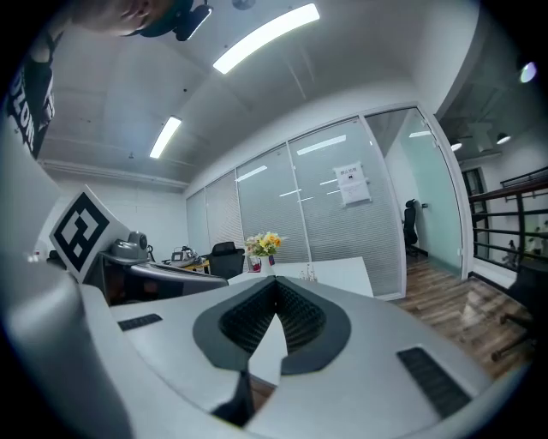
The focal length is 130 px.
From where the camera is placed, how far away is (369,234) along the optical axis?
127.9 cm

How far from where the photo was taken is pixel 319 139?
1566 mm

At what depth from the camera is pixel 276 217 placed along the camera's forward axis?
73.38 inches

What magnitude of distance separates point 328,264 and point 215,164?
2935 mm

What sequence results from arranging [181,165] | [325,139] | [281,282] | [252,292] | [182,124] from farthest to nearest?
[181,165] > [182,124] > [325,139] > [281,282] > [252,292]

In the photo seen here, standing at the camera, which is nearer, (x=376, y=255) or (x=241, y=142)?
(x=376, y=255)

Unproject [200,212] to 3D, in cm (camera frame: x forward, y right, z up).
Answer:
(289.9, -185.4, 8.1)

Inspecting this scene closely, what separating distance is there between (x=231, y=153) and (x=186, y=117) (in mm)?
1235

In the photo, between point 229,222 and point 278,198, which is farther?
point 229,222

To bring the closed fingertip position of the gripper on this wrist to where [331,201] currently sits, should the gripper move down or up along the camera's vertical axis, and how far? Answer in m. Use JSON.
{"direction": "up", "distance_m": 0.220}

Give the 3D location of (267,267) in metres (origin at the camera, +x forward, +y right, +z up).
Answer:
(0.745, -0.054, -0.316)

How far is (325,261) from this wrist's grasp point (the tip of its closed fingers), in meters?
1.073

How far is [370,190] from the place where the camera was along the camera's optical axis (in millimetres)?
1280

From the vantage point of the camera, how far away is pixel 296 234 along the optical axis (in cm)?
170.7

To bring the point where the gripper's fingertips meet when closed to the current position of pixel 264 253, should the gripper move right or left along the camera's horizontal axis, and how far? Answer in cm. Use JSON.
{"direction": "left", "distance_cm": 6.4}

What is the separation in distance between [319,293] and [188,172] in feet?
14.412

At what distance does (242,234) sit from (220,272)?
0.822m

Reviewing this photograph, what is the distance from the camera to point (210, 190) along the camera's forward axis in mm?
2723

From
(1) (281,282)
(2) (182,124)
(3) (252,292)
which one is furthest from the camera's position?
(2) (182,124)

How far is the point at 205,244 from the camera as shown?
9.016 feet

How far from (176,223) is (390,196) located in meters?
4.443

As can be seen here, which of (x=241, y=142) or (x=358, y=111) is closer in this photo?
(x=358, y=111)

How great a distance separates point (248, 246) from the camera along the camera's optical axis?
29.70 inches

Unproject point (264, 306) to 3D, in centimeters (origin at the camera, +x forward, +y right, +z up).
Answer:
(8.9, -1.0, -7.1)

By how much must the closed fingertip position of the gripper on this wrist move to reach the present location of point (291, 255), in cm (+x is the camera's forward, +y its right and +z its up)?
(162.3, 21.5, -50.5)

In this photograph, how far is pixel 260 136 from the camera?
81.41 inches

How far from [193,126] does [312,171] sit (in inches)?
105.14
